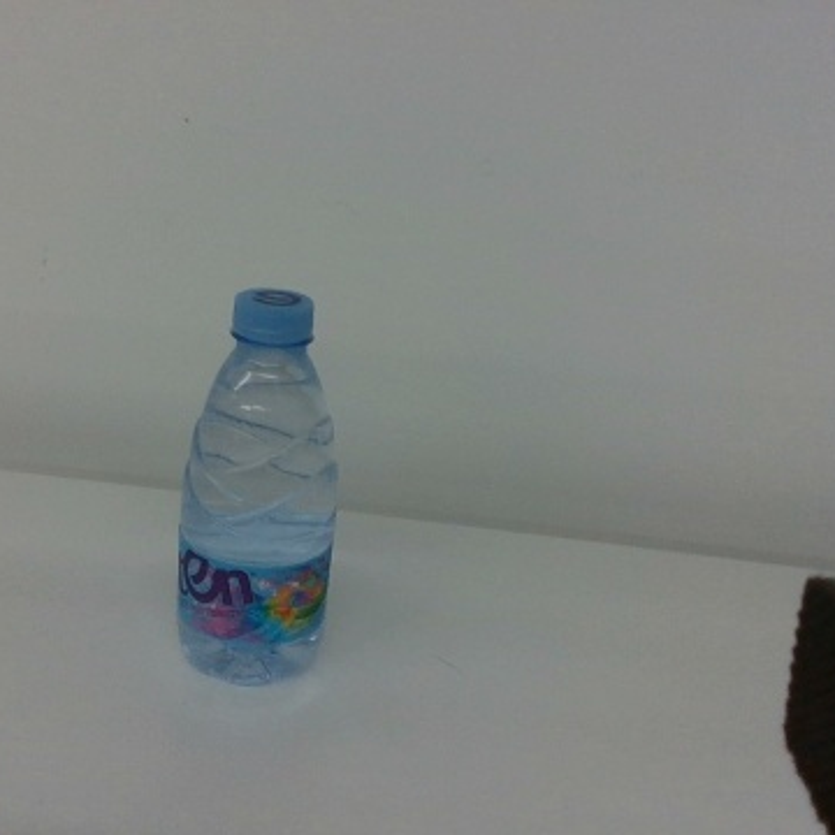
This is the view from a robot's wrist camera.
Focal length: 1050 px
> Must the end effector translate rightward to align with the blue cap seen at 270,314? Answer yes or no.
no
> If the hand keeps moving straight where it points, how far until the fingertips are level with the blue cap seen at 270,314? In mm, please. Just the number.
283
